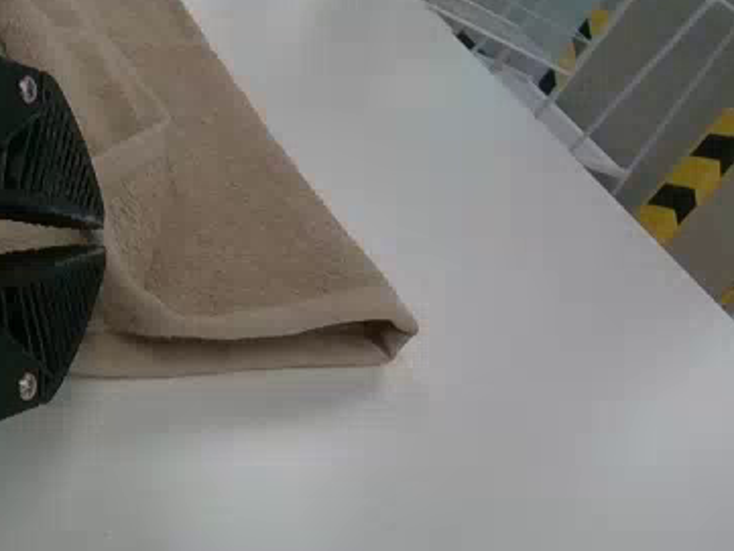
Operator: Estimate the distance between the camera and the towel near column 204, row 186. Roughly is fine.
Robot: 32cm.
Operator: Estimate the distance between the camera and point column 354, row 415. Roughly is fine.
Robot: 28cm.
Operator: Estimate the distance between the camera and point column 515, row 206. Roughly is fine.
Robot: 53cm.
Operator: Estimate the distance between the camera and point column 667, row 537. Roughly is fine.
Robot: 33cm.
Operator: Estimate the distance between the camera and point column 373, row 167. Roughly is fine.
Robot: 46cm.
